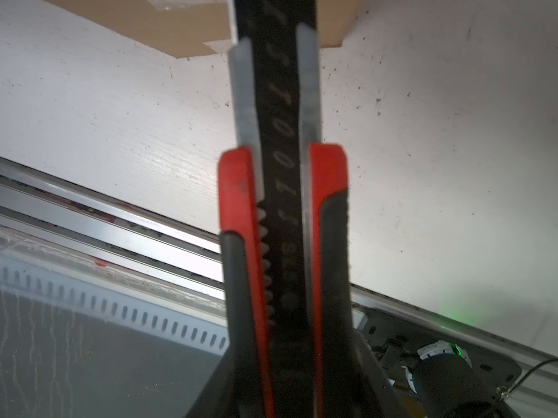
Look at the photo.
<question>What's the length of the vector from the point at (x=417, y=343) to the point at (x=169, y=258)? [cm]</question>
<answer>approximately 27.9 centimetres</answer>
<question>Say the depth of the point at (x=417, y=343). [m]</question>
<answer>approximately 0.264 metres</answer>
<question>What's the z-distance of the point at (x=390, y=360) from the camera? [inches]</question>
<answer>approximately 10.9 inches</answer>
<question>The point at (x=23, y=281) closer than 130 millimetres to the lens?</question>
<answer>no</answer>
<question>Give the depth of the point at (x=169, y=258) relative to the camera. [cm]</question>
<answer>approximately 26.2 centimetres</answer>
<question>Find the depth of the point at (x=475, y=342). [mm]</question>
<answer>approximately 267 millimetres</answer>
